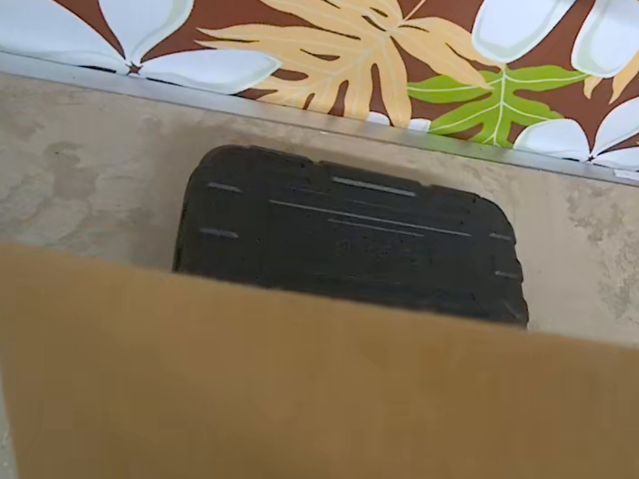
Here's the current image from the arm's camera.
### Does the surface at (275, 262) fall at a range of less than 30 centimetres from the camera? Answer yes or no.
no

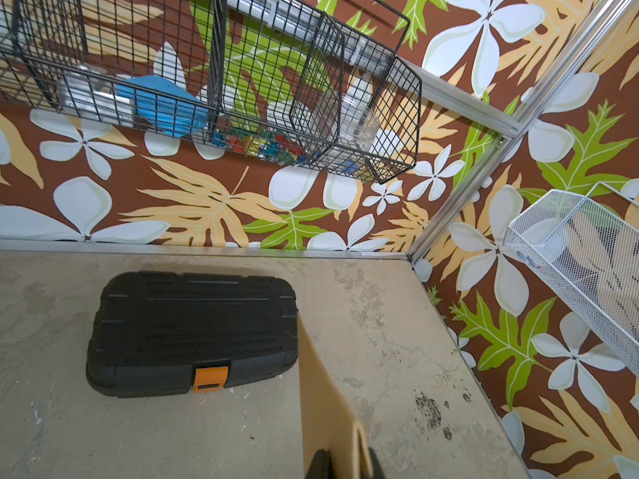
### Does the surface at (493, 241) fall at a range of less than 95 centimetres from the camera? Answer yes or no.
yes

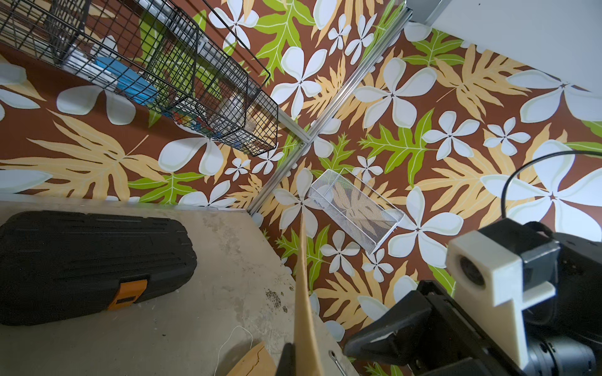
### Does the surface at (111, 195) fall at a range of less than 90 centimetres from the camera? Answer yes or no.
yes

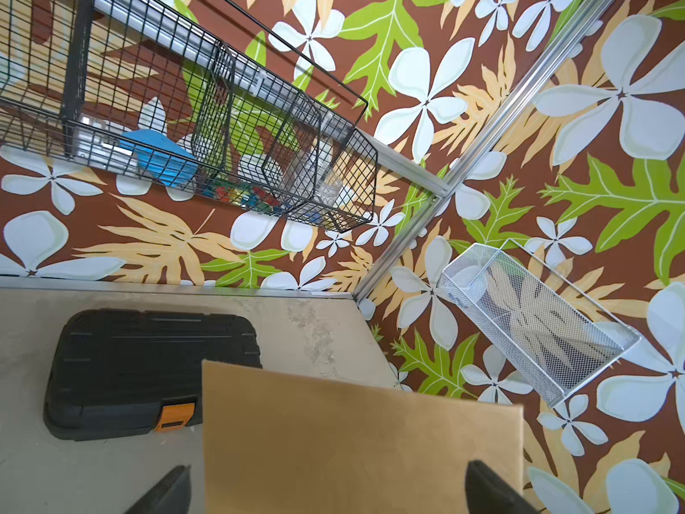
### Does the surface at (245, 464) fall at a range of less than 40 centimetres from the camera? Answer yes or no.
yes

